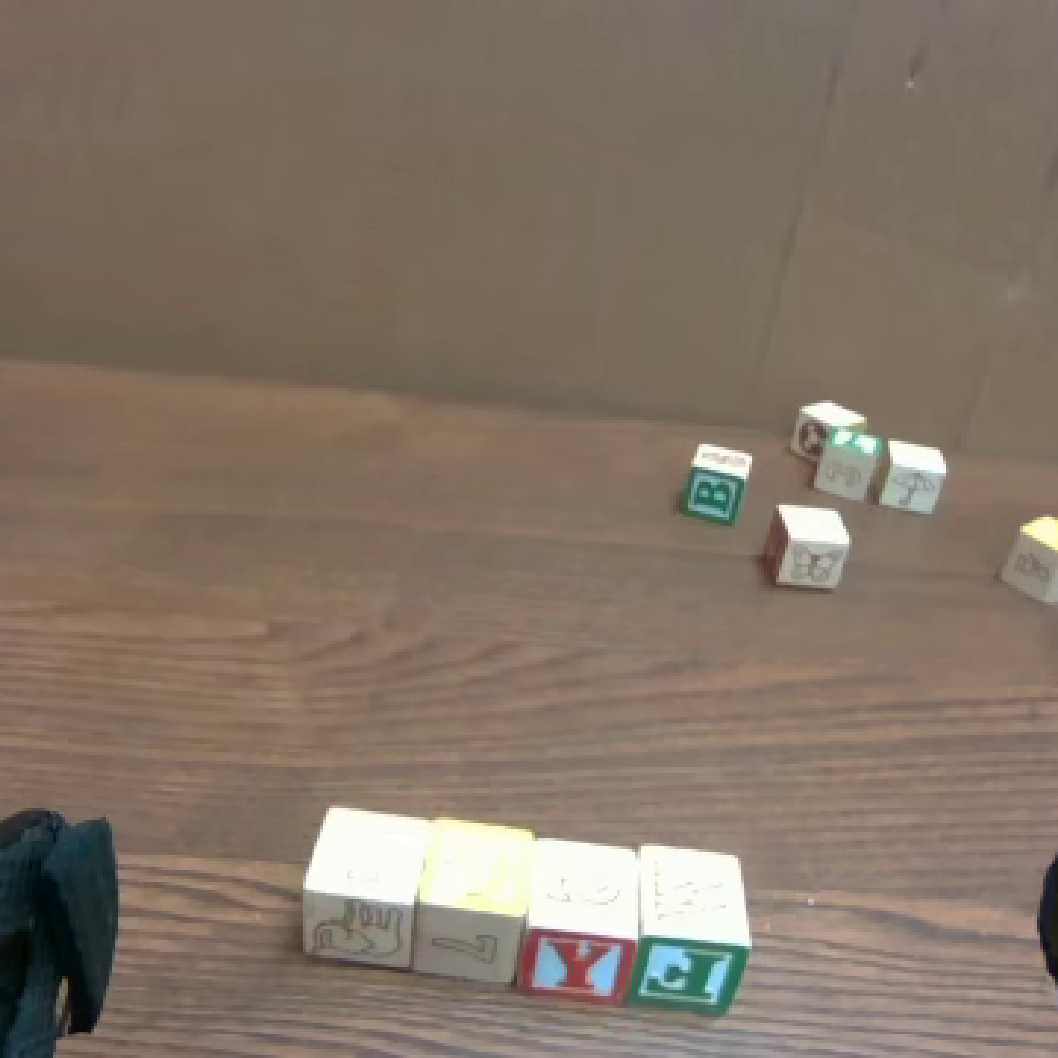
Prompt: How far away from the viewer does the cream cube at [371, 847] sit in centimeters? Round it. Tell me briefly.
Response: Roughly 27 cm.

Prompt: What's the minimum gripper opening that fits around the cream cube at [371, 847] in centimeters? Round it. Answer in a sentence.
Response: My estimate is 3 cm.

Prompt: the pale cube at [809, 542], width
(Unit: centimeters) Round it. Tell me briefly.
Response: About 4 cm, judging by the image.

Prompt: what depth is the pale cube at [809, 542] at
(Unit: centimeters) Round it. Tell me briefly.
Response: Close to 45 cm.

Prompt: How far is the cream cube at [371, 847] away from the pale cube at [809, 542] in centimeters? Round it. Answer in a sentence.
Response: They're about 27 cm apart.

